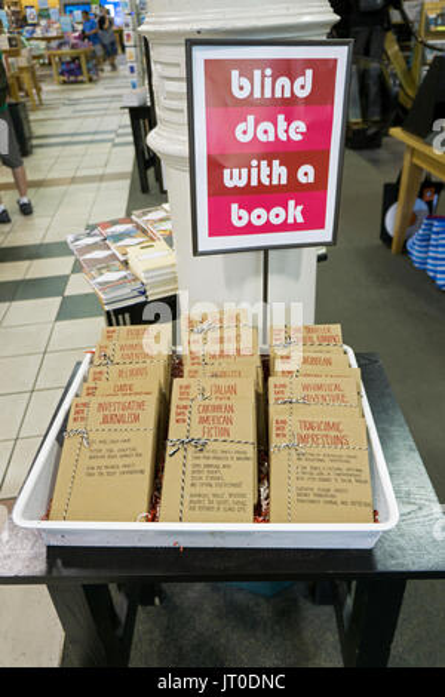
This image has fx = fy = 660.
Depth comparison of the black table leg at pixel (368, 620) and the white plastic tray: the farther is the black table leg.
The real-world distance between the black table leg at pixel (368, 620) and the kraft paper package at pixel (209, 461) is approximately 35.7 cm.
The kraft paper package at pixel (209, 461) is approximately 11.7 cm in width.
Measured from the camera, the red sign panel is 98.6 cm away.
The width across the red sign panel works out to 22.7 cm.
